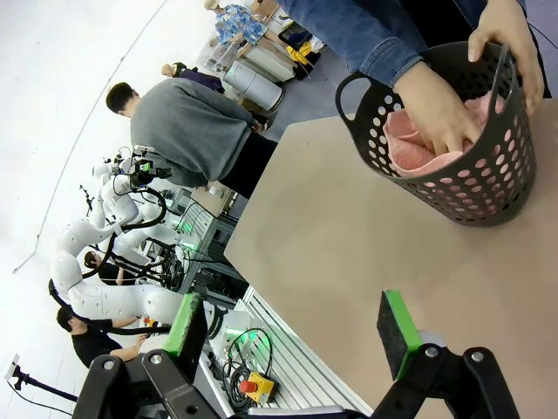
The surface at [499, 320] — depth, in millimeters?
338mm.

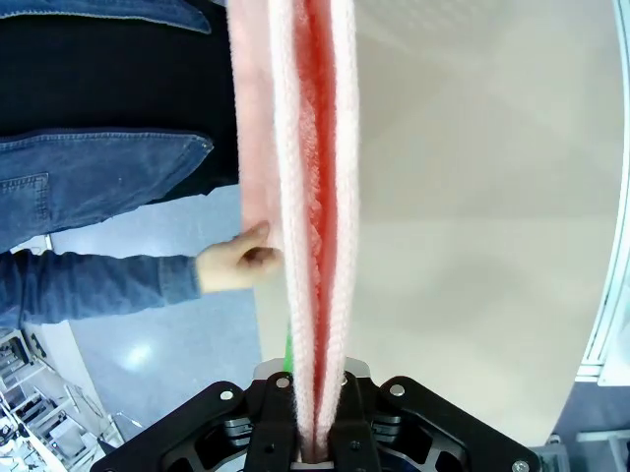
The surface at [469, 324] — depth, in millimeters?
519mm.

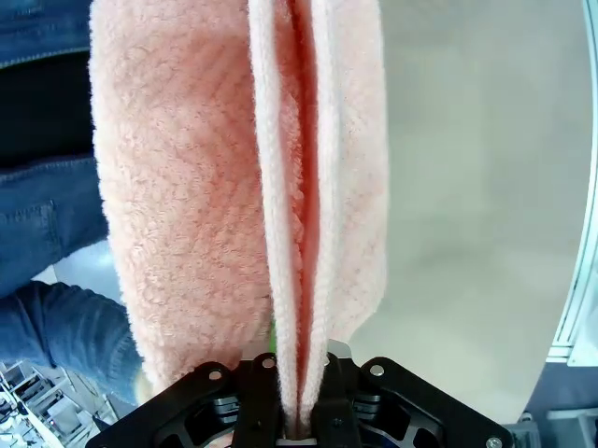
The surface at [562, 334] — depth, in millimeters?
578mm.

